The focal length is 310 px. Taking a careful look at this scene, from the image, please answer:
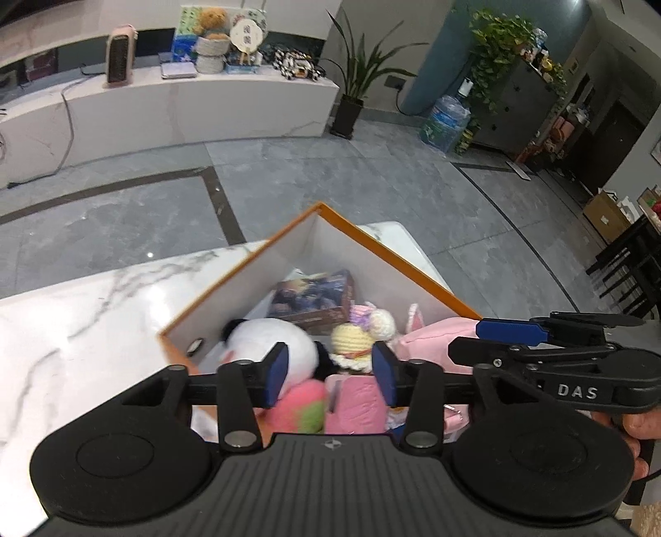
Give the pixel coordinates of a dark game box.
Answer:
(314, 298)

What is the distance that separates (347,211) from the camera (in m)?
1.176

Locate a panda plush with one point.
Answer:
[273,339]

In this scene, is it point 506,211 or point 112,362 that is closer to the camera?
point 112,362

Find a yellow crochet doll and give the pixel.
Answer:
(355, 339)

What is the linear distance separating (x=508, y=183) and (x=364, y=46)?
1.604 meters

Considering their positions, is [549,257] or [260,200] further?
[549,257]

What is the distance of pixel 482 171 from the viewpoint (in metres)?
2.062

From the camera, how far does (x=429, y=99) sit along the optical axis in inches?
76.82

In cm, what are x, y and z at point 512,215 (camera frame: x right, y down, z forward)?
(119.0, -41.8, 177.5)

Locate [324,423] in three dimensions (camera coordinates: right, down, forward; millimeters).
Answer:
(-7, 115, 226)

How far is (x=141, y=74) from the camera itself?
0.864 meters

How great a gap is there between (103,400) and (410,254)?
1.546ft

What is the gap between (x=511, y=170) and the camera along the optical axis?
245.0cm

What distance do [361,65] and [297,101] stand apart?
412 millimetres

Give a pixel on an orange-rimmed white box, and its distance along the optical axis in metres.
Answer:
(386,260), 0.317 metres

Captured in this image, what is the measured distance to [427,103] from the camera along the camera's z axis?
6.489 ft

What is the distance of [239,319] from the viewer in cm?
30.1

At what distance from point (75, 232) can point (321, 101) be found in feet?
3.925

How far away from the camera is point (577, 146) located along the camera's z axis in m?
3.334

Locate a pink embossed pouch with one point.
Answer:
(355, 401)

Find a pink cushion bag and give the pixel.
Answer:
(434, 339)

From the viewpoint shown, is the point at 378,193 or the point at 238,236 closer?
the point at 238,236
